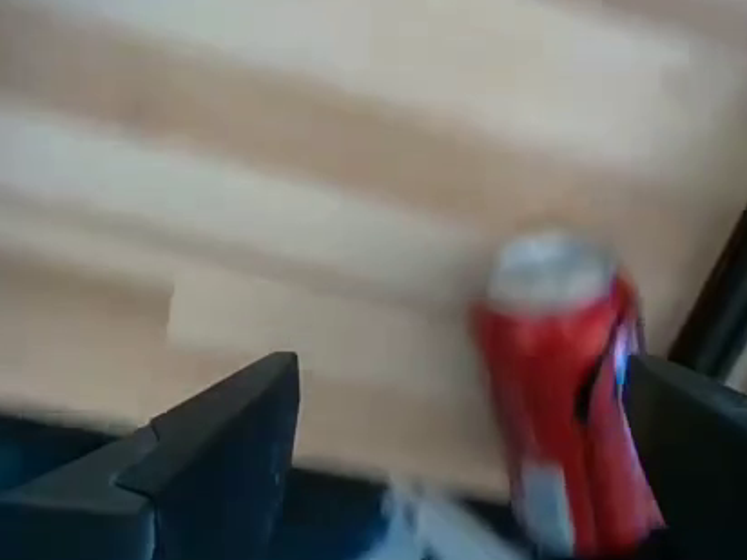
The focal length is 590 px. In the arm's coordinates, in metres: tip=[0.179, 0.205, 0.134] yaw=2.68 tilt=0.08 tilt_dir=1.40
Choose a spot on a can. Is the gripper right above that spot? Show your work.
Can: pixel (555, 394)
Going straight down, the gripper lands at: (426, 174)
Gap right in the image ~ 0.047 m
Gap up in the image ~ -0.070 m
Image right, in the arm's axes = (cos(yaw), sin(yaw)) = (cos(2.68), sin(2.68)) = (-0.895, 0.445)
Image up, in the arm's axes = (-sin(yaw), cos(yaw)) = (-0.445, -0.895)
Move = gap right * image right + gap up * image up = 0.047 * (-0.895, 0.445) + (-0.070) * (-0.445, -0.895) = (-0.011, 0.084) m
Target = tip + move = (0.179, 0.205) + (-0.011, 0.084) = (0.168, 0.289) m
Length of the move = sqrt((-0.011)**2 + 0.084**2) = 0.085 m
Lined up (within 0.02 m)? 0.085 >= 0.02, so no
